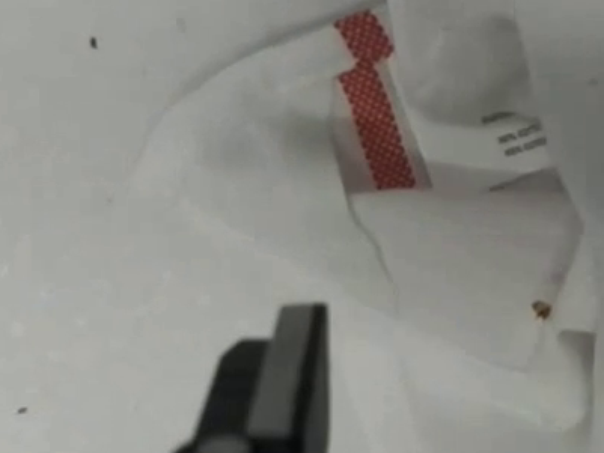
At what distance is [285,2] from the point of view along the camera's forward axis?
0.28m

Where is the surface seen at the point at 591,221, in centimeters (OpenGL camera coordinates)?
(7.2, 0.1, -26.9)

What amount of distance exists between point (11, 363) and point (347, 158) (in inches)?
4.11

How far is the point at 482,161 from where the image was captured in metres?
0.28

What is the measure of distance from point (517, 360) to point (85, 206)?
0.12m

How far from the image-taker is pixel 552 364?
0.29m

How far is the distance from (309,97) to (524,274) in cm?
7.2

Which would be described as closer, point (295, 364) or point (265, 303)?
point (295, 364)

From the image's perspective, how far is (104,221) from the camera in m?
0.29

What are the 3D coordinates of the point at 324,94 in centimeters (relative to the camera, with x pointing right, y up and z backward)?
(0.6, 3.4, -28.1)

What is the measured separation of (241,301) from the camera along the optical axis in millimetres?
292

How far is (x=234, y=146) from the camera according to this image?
0.28 metres

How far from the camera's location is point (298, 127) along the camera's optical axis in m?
0.28

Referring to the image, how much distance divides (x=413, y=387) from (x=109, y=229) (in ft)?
0.29

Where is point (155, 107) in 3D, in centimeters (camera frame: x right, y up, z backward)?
(-3.7, 3.0, -28.8)

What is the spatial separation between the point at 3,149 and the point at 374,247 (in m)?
0.10

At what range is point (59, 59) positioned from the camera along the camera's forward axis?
28.8cm

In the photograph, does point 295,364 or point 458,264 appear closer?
point 295,364

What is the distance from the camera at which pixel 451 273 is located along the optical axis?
0.937 feet
